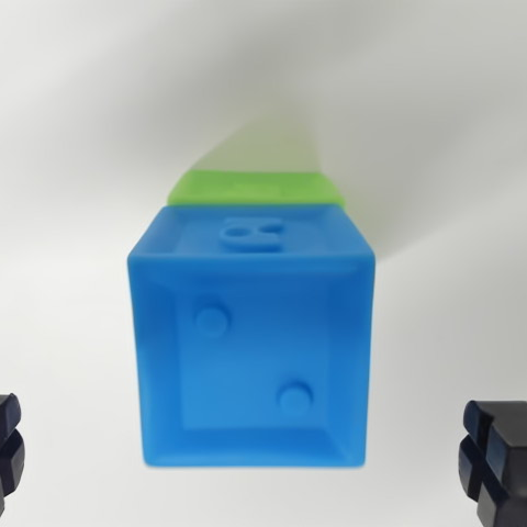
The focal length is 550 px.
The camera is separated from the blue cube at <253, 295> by 124 millimeters.
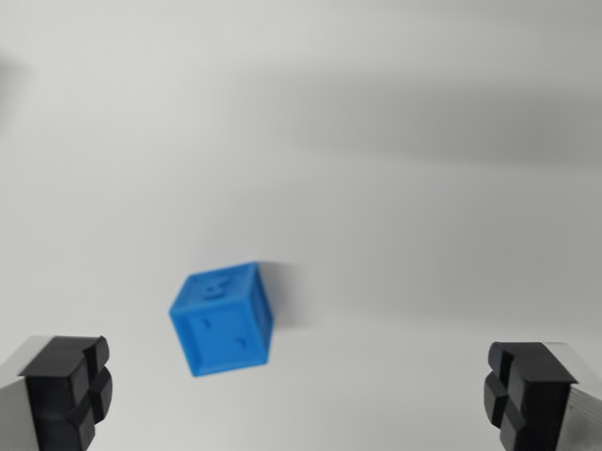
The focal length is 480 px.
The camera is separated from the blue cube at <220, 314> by 314 millimeters.
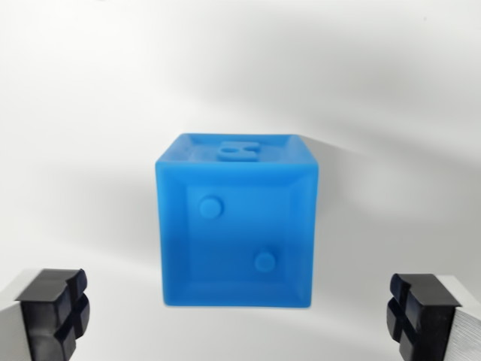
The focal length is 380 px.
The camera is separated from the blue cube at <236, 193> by 127 millimeters.
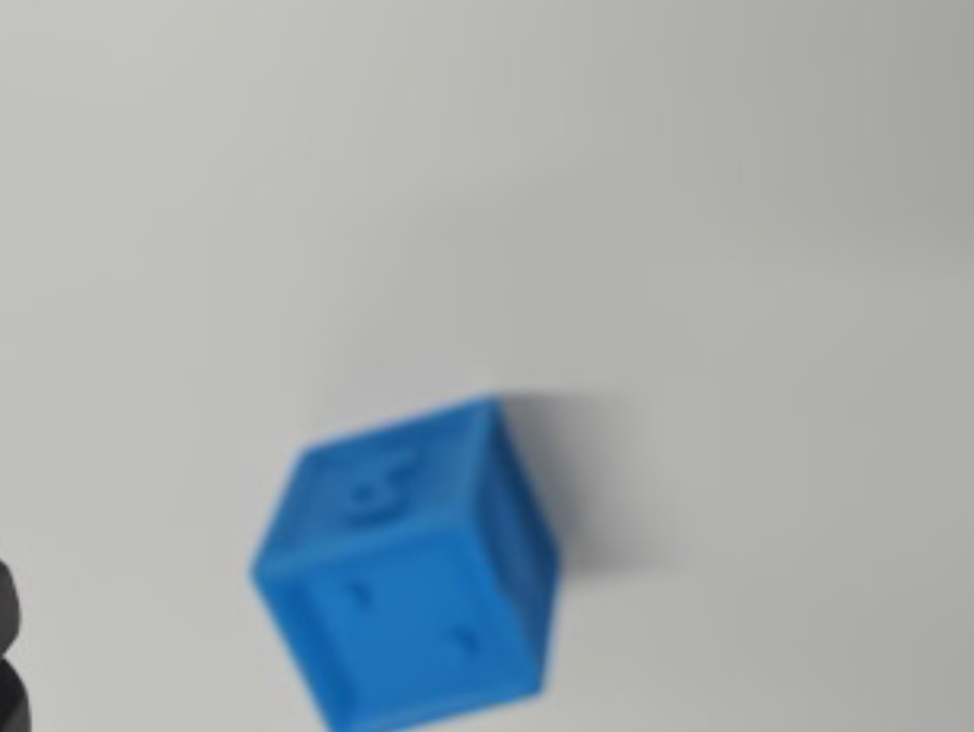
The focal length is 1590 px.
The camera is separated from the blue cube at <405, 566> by 369 millimeters.
